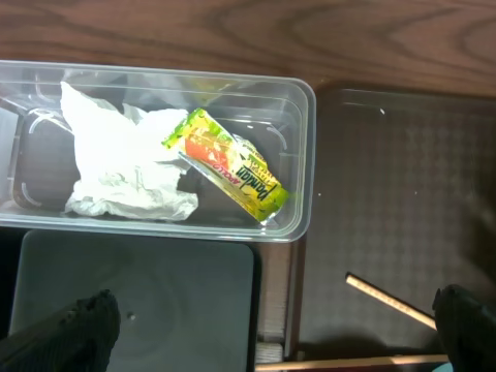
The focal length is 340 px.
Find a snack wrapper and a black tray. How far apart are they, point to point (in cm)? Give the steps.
Snack wrapper: pixel (224, 156), depth ≈ 34.9 cm
Black tray: pixel (444, 190), depth ≈ 36.8 cm
Gap across the image ≈ 24.2 cm
Depth gap = 36.8 − 34.9 = 1.9 cm
Total distance = √(gap across the image² + depth gap²) = √(24.2² + 1.9²) = 24.3 cm
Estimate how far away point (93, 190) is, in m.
0.342
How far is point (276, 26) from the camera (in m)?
0.390
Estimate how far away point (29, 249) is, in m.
0.355
